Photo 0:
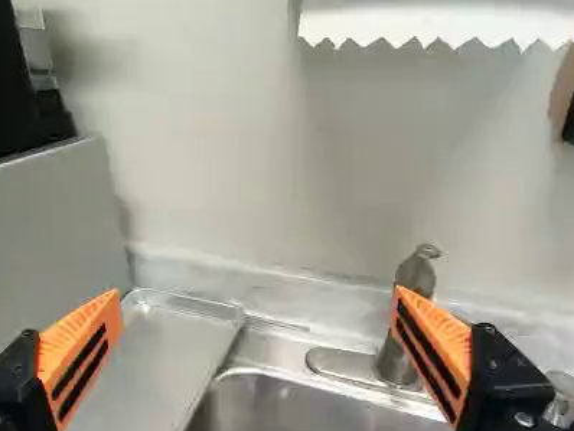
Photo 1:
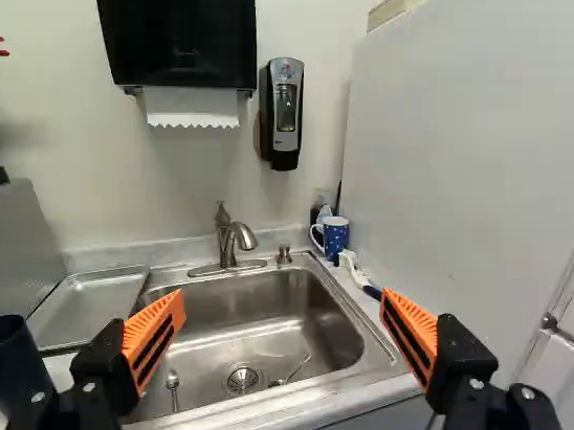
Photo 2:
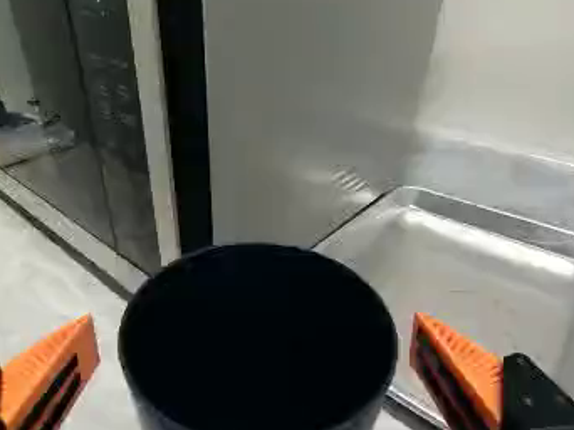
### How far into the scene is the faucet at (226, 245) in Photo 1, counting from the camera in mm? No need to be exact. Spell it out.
seven hundred fifty-nine millimetres

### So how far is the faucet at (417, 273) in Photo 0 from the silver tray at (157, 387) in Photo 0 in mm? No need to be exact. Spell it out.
three hundred eighty-seven millimetres

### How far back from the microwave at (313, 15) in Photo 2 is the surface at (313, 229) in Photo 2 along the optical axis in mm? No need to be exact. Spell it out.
one hundred twenty-one millimetres

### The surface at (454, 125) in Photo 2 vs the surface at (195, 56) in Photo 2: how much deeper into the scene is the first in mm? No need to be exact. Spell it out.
three hundred forty-two millimetres

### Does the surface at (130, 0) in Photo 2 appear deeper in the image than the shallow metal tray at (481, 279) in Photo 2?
no

